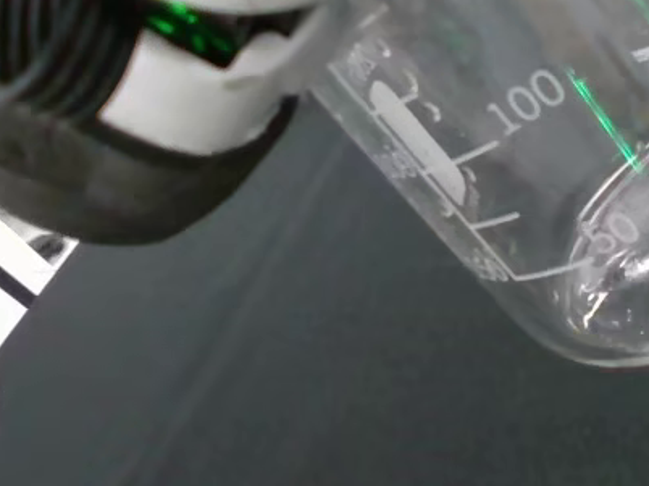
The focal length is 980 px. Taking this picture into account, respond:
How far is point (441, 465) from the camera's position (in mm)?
350

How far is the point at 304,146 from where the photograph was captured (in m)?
0.64

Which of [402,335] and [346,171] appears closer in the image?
[402,335]

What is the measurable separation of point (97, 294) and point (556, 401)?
15.81 inches

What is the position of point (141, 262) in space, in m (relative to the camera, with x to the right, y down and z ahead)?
(-0.120, 0.013, 0.660)

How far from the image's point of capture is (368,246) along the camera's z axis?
1.629ft

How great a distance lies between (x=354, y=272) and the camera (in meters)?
0.49

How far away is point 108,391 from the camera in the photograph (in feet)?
1.82

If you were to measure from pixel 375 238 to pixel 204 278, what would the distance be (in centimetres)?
13.2

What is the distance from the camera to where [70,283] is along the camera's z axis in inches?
28.01

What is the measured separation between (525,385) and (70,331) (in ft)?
1.24

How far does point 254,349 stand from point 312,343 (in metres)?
0.04

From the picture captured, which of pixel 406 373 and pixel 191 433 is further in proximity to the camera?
pixel 191 433

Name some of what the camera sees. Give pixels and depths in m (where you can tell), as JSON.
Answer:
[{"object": "black cloth", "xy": [280, 477], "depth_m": 0.404}, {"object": "beaker", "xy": [636, 139]}]

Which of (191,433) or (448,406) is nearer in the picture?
(448,406)

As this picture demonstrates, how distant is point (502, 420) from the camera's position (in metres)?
0.35

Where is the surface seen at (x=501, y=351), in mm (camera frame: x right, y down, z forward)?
(68, 42, 377)

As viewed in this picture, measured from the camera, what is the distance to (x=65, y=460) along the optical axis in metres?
0.53
